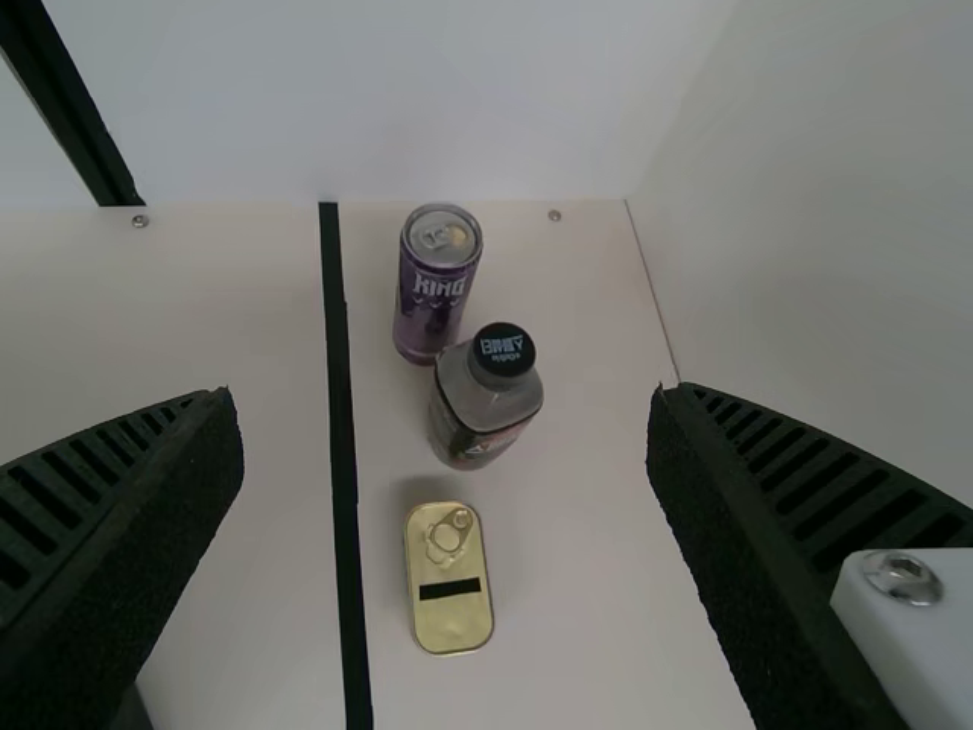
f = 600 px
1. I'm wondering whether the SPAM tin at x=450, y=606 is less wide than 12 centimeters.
Yes.
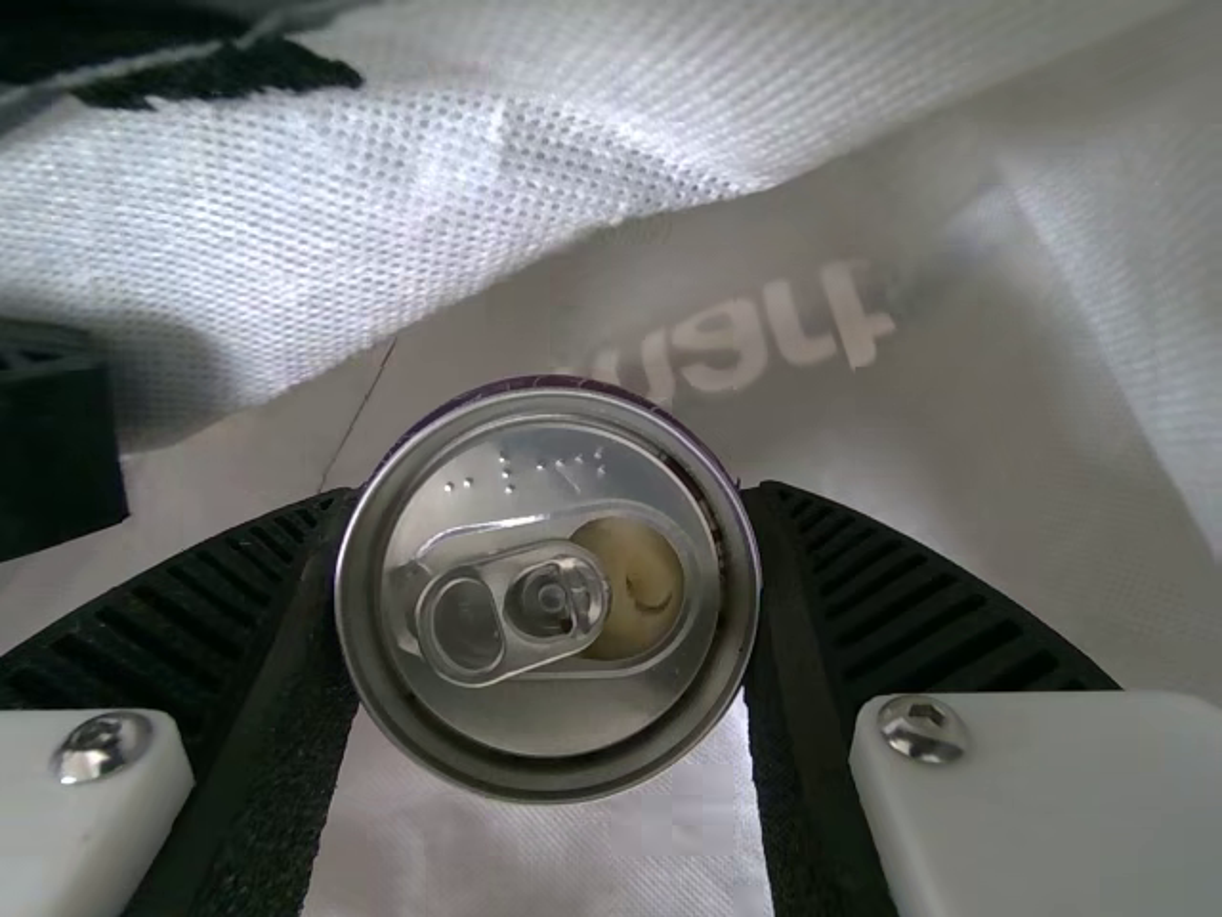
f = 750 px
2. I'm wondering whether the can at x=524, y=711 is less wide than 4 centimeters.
No.
